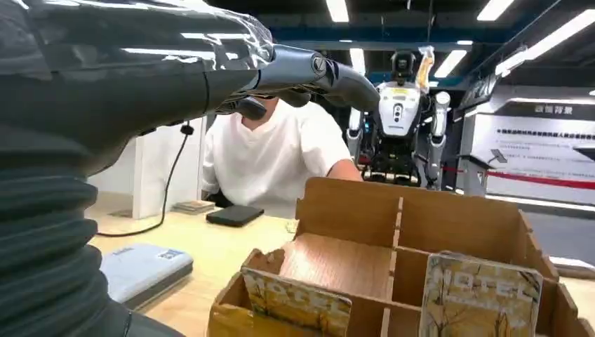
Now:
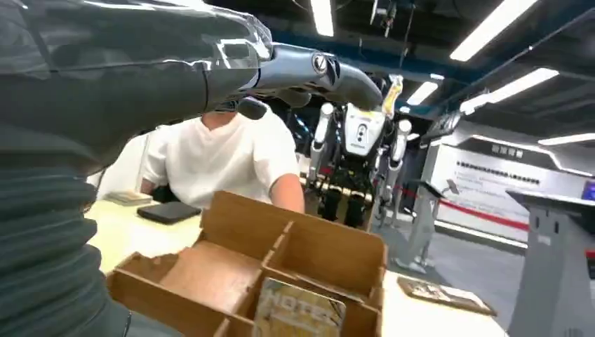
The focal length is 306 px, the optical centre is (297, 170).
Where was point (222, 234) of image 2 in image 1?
[322, 223]
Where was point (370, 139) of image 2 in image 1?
[407, 118]
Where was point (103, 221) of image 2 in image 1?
[178, 231]
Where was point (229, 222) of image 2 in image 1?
[328, 208]
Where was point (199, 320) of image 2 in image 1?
[352, 313]
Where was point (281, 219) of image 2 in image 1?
[384, 197]
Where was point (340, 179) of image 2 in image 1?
[382, 163]
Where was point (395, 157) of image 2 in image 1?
[437, 133]
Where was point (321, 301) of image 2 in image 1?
[508, 274]
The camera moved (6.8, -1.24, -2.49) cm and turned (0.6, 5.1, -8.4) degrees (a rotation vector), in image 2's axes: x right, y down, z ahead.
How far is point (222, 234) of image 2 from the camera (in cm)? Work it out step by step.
In image 1: (322, 223)
Lens distortion: small
Without the rotation = (322, 223) rotated by (-0.6, -5.1, 8.4) degrees = (287, 227)
Parallax in x = 287 - 222 = 65 px
Pixels from centre = 287 - 297 = -10 px
Depth = (focal length * move right - pixels from centre * move ahead) / parallax = (306 * 6.8 - (-10) * (-2.49)) / 65 = (2080.8 - 24.9) / 65 = 2055.9 / 65 = 31.6 cm
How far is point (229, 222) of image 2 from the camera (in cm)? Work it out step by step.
In image 1: (328, 208)
Lens distortion: small
Without the rotation = (328, 208) rotated by (-0.6, -5.1, 8.4) degrees = (295, 213)
Parallax in x = 295 - 229 = 66 px
Pixels from centre = 295 - 297 = -2 px
Depth = (focal length * move right - pixels from centre * move ahead) / parallax = (306 * 6.8 - (-2) * (-2.49)) / 66 = (2080.8 - 4.98) / 66 = 2075.82 / 66 = 31.5 cm
